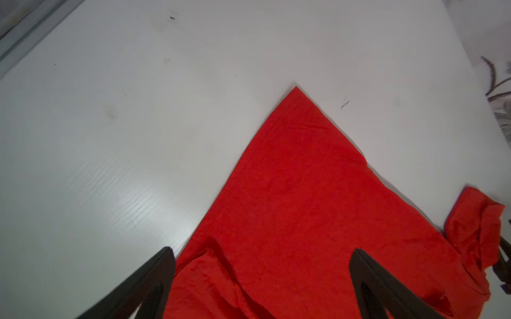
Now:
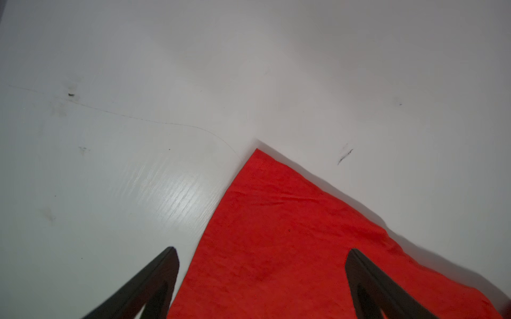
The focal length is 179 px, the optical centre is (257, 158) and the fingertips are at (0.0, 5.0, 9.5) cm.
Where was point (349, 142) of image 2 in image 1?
[347, 96]
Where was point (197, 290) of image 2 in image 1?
[231, 201]
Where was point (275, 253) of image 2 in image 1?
[296, 170]
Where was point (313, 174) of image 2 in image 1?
[327, 112]
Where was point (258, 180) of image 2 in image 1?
[293, 109]
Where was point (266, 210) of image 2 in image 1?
[295, 133]
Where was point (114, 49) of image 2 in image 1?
out of view
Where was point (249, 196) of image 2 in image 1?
[286, 120]
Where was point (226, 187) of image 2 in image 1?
[271, 111]
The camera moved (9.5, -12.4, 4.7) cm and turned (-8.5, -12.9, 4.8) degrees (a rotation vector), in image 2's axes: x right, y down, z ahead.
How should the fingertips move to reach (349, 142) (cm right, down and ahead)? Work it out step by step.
Same point in image 1: (347, 96)
Lens distortion: small
Corrected for the turn = (347, 96) rotated by (8.5, 12.9, -4.8) degrees = (407, 40)
Disparity in y = 40 - 142 = -102 px
Pixels from centre = 40 - 158 = -118 px
Depth = (focal length × move down - pixels from centre × move ahead) / disparity = (179 × (-12.4) - (-118) × 4.7) / (-102) = (-2219.6 - (-554.6)) / (-102) = -1665 / (-102) = 16.3 cm
Right of the camera ≈ 8.4 cm
Down from the camera ≈ -1.3 cm
From the fingertips = (right, down, depth) - fingertips = (8.4, -1.3, 16.3) - (0.0, 5.0, 9.5) = (8.4, -6.3, 6.8) cm
Between the fingers? no
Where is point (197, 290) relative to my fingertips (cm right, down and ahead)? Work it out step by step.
Same point in image 1: (231, 201)
Lens distortion: small
Corrected for the turn = (231, 201) rotated by (8.5, 12.9, -4.8) degrees = (274, 174)
Disparity in y = 174 - 290 = -116 px
Pixels from centre = 174 - 158 = 16 px
Depth = (focal length × move down - pixels from centre × move ahead) / disparity = (179 × (-12.4) - 16 × 4.7) / (-116) = (-2219.6 - 75.2) / (-116) = -2294.8 / (-116) = 19.8 cm
Right of the camera ≈ -6.7 cm
Down from the camera ≈ 13.8 cm
From the fingertips = (right, down, depth) - fingertips = (-6.7, 13.8, 19.8) - (0.0, 5.0, 9.5) = (-6.7, 8.8, 10.3) cm
Between the fingers? no
